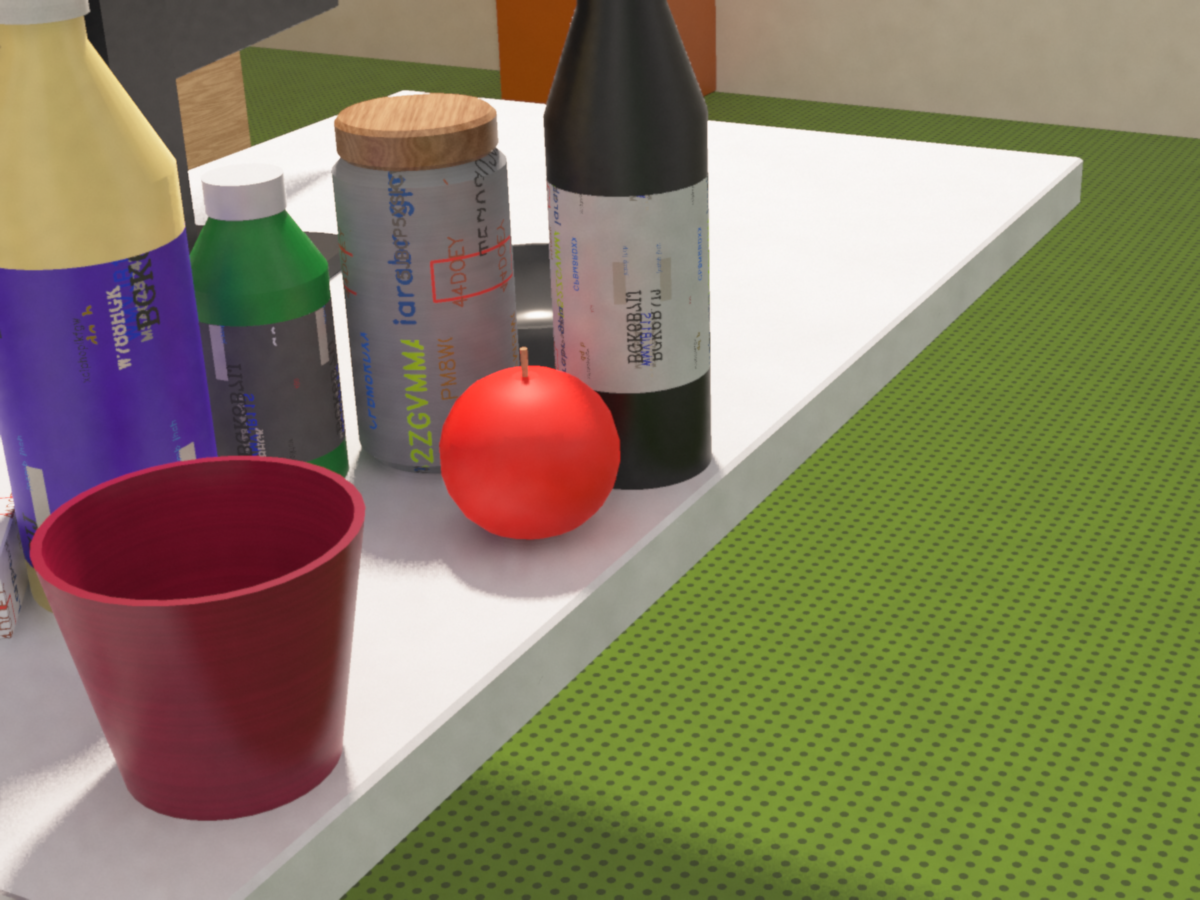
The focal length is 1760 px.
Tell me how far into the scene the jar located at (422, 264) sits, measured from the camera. Approx. 648 millimeters
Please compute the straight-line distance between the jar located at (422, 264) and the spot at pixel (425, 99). Approx. 71 millimeters
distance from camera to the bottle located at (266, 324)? Approx. 642 millimeters
